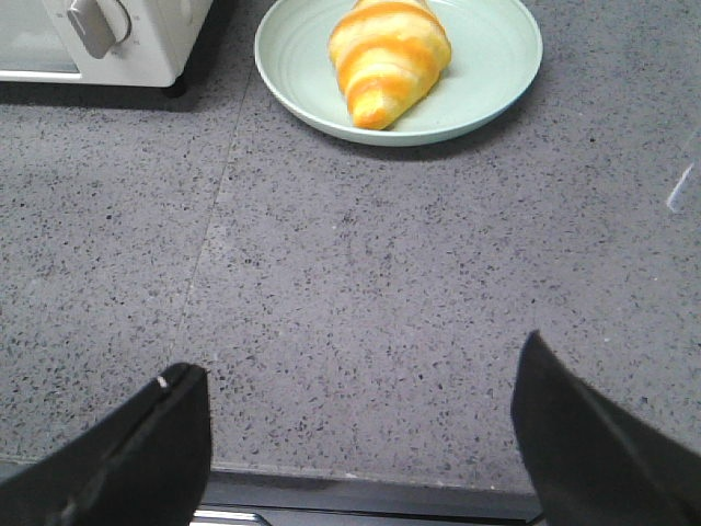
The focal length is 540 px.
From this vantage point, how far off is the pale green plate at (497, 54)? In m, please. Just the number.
0.391
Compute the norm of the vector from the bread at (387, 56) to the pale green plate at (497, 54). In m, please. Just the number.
0.098
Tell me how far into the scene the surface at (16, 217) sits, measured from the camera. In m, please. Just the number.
0.332
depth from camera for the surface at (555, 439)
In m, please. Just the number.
0.094
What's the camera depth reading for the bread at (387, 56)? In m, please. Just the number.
0.341
